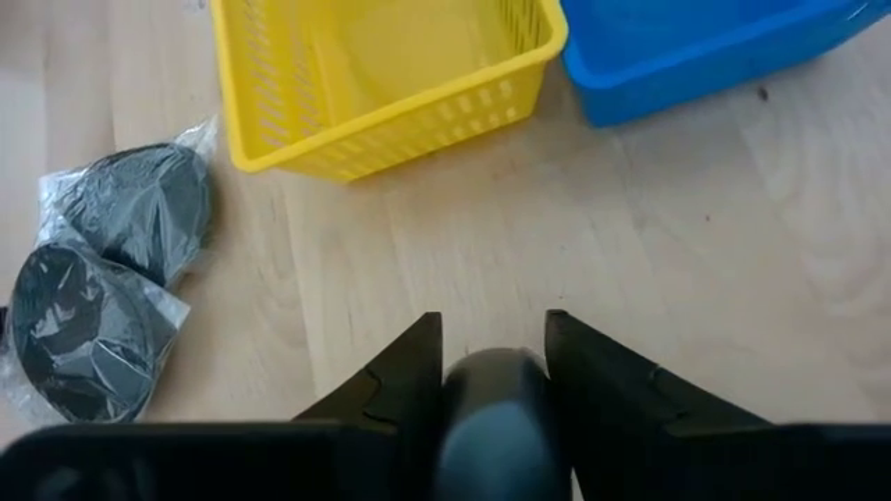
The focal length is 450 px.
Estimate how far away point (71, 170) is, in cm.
23.7
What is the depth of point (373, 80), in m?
0.204
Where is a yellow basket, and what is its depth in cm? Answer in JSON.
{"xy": [390, 118], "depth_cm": 14.3}
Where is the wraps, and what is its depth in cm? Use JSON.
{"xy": [113, 265], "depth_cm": 20.3}
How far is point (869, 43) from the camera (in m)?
0.157
